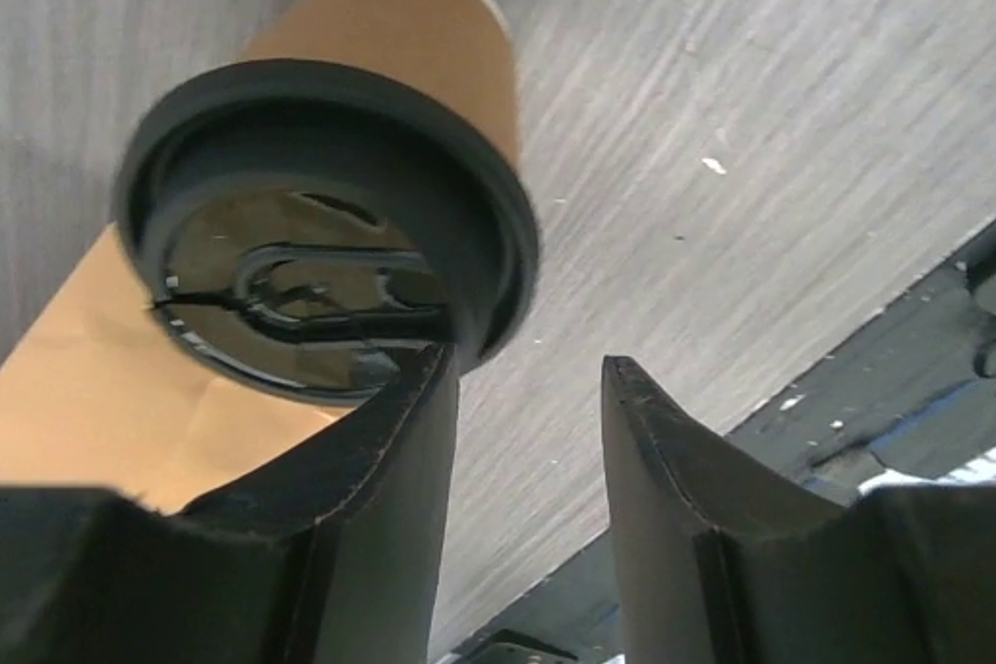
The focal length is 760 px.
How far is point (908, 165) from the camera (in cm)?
24.8
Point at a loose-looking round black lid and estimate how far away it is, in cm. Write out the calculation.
Pixel: (322, 223)
Endpoints: (116, 181), (533, 285)
Apparent size = √((533 − 116)² + (285 − 181)²) = 430 px
Physical size ≈ 8.5 cm
Distance = focal length × physical size ÷ apparent size = 760 × 8.5 ÷ 430 = 15.0 cm
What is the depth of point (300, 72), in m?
0.133
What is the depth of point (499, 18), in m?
0.215
